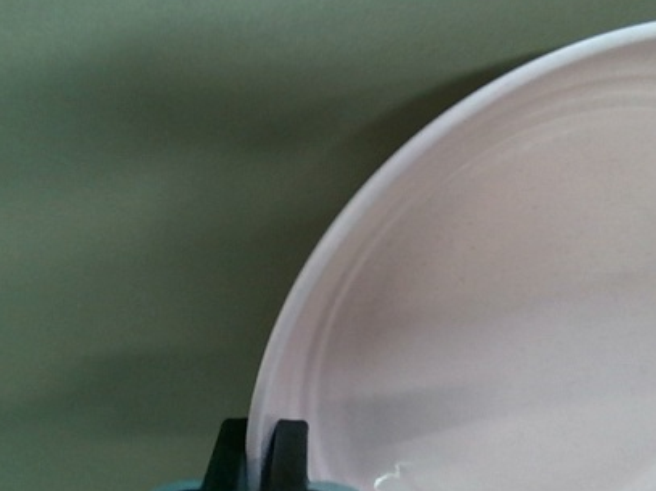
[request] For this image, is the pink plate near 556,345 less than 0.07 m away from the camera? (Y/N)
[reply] N
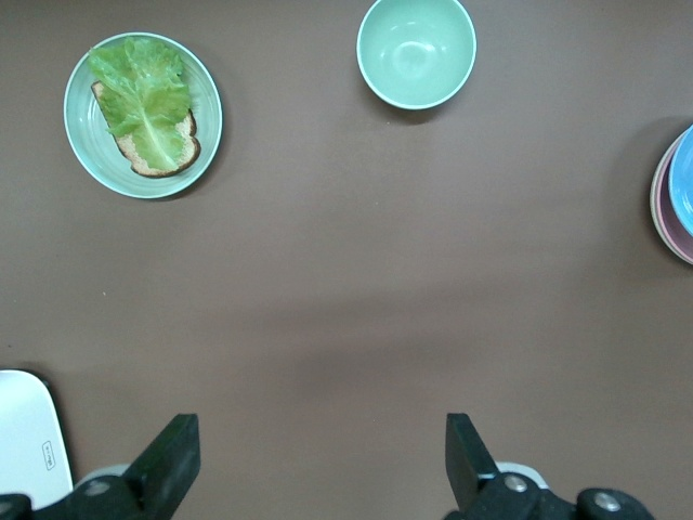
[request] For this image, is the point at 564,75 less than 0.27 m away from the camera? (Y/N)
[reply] N
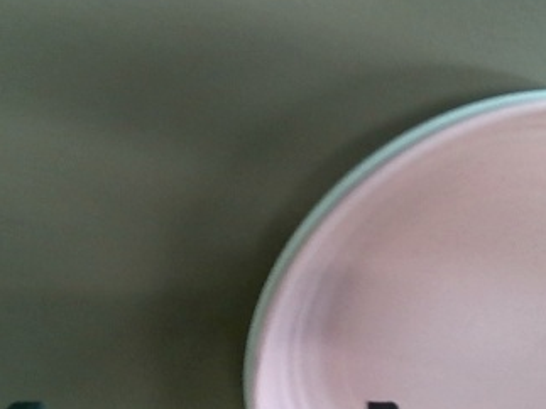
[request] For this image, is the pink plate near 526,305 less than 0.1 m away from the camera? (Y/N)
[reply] N
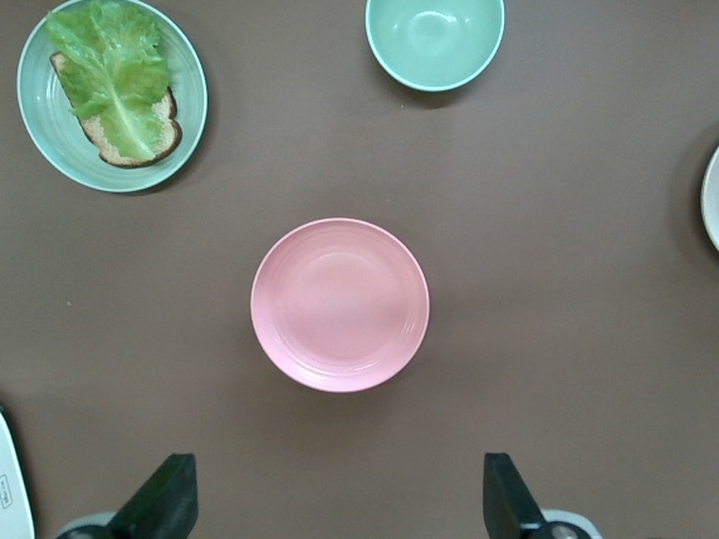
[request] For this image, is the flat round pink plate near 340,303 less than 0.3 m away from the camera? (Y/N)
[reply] N
